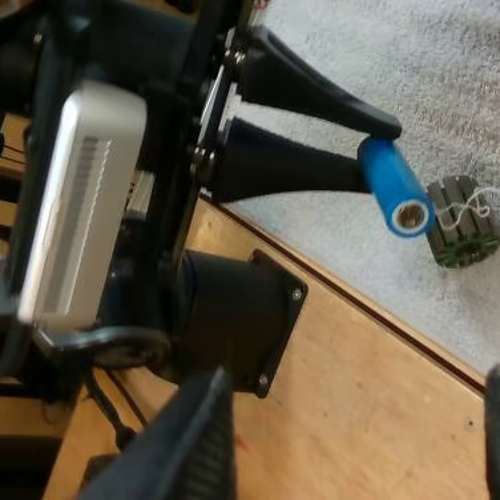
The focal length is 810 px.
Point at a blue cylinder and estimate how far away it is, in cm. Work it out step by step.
Pixel: (404, 201)
Edge pixels: (374, 196), (416, 175)
Size in pixels = √((416 - 374)² + (196 - 175)²) = 47 px
True size ≈ 1.8 cm
Depth = focal length · true size / size in pixels = 810 · 1.8 / 47 = 31.0 cm
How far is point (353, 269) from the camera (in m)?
0.567
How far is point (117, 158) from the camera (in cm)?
26.2
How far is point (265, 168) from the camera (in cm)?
33.0
